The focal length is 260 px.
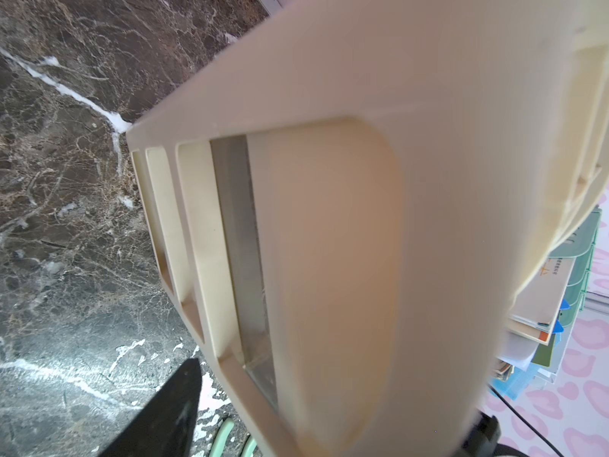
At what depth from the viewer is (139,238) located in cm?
25.1

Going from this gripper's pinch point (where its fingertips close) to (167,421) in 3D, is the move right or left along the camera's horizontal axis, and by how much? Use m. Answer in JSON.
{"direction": "left", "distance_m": 0.029}

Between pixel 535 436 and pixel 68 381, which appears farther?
pixel 535 436

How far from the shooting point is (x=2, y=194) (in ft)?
0.594

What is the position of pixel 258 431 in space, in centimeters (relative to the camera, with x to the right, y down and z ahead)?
(-2.2, 8.9, 11.8)

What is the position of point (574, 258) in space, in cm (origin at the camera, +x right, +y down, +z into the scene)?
(39.2, 4.0, 40.9)

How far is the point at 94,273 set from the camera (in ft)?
0.757

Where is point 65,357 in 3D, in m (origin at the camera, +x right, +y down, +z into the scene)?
(-0.231, 0.117, 0.227)

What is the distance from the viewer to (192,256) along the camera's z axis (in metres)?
0.129

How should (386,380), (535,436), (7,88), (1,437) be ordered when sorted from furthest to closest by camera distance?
(535,436) > (1,437) > (7,88) > (386,380)

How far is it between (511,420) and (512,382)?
1.010ft

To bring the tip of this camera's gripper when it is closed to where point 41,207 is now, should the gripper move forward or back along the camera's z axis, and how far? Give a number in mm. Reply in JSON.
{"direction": "forward", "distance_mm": 103}

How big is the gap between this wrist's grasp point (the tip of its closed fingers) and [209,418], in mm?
349

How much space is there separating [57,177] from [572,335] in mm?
1029

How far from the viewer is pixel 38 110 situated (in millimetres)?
186

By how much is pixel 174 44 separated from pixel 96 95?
0.087 m

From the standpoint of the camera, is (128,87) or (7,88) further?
(128,87)

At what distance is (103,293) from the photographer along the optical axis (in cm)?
23.9

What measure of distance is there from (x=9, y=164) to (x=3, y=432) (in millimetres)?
225

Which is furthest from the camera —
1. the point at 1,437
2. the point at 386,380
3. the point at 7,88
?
the point at 1,437

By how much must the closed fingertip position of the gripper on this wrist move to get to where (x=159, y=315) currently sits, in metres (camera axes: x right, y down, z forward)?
(-0.158, 0.043, 0.184)

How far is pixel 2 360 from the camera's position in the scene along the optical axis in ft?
0.649

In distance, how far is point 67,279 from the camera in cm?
21.8

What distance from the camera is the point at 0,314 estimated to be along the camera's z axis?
192 millimetres

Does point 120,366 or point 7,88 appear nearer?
point 7,88

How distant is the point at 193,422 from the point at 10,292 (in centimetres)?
23.6
